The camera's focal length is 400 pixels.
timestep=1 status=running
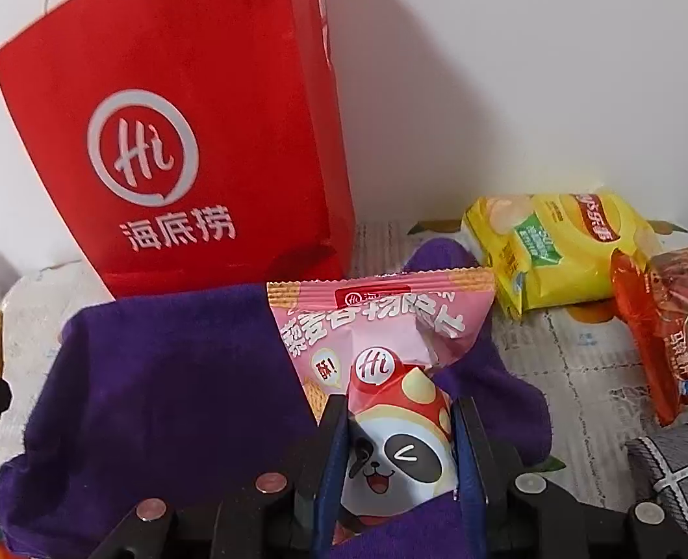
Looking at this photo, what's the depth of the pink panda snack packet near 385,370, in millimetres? That's 110 millimetres.
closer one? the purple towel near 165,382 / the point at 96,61 It's the point at 96,61.
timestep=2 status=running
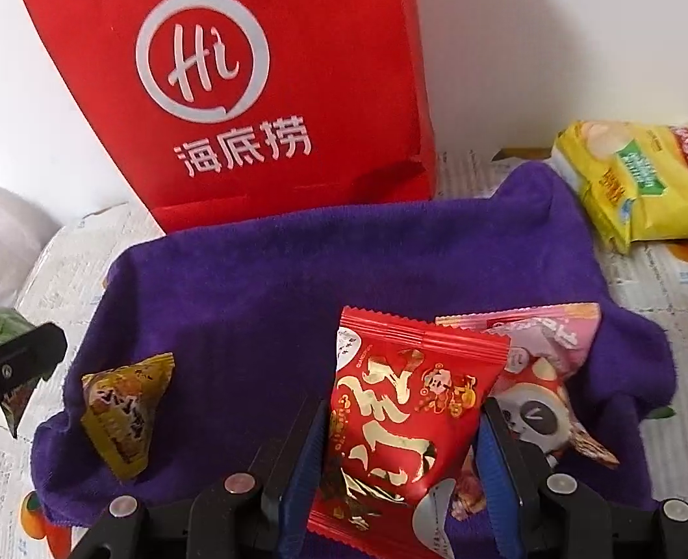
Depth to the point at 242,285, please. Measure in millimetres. It's roughly 274 millimetres from the lens.
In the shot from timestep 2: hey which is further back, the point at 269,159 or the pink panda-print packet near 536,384 The point at 269,159 lies farther out.
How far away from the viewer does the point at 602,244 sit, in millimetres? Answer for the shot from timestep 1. About 264 millimetres.
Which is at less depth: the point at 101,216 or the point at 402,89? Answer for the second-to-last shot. It looks like the point at 101,216 is nearer.
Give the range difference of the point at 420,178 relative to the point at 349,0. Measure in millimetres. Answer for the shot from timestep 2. by 87 millimetres
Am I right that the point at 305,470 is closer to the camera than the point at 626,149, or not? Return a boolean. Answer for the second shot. True
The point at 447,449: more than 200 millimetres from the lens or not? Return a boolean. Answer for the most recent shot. False
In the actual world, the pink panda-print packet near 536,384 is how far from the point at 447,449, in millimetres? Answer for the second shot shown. About 58 millimetres, straight-line.
